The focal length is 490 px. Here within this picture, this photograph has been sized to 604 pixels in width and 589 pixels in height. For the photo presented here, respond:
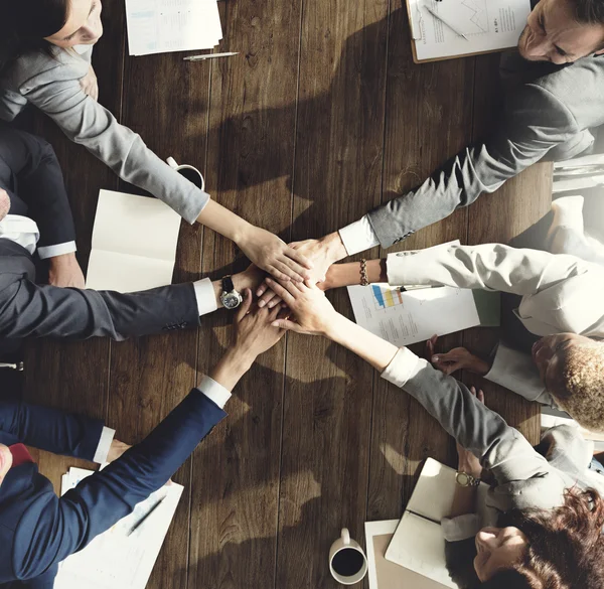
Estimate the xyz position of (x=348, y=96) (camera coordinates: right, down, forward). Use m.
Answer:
(0.16, -0.68, 1.66)

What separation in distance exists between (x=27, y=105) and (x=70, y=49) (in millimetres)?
464

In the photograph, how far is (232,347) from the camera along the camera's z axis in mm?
1562

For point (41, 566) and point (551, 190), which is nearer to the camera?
point (41, 566)

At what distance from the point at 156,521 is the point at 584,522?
1379mm

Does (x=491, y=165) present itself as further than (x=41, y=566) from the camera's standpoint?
Yes

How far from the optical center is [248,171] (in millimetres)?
1696

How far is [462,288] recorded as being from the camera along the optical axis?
1.59m

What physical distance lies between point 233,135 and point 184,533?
1.42m

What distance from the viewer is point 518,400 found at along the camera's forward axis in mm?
1643

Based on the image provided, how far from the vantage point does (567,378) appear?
1284mm

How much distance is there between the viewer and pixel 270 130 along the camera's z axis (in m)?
1.69

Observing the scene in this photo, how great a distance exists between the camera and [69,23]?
1.23m

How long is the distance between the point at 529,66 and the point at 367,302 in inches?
34.7

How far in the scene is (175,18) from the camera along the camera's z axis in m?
1.67

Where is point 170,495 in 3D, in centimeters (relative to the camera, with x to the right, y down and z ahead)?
(-47, 71, 173)

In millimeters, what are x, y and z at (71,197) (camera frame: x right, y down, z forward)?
(-823, -346, 1744)

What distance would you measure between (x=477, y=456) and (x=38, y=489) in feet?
4.28

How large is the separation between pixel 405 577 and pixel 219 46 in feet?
6.31

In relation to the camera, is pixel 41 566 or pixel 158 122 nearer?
pixel 41 566

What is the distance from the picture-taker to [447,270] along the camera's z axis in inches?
58.5
